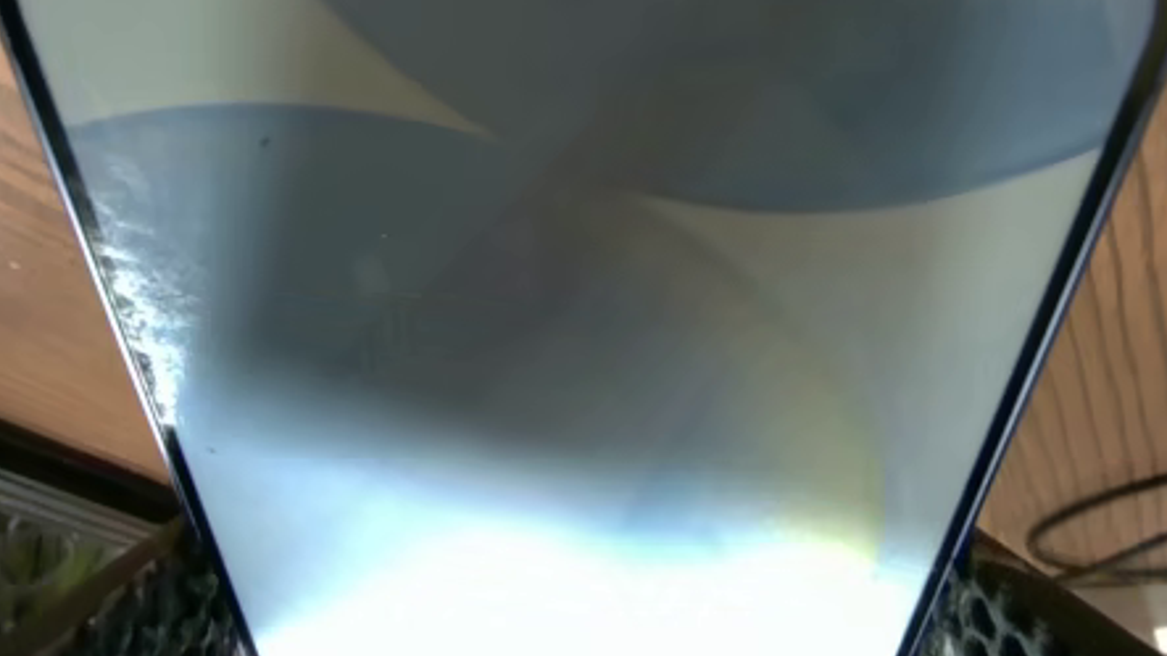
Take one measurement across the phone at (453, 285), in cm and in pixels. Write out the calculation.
True span: about 7.8 cm
Endpoints: (97, 281), (1069, 292)
Span in pixels = sqrt((1069 - 97)^2 + (292 - 281)^2) = 972 px
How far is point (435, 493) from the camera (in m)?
0.081
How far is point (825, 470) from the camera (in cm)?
7.7
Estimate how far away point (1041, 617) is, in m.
0.071
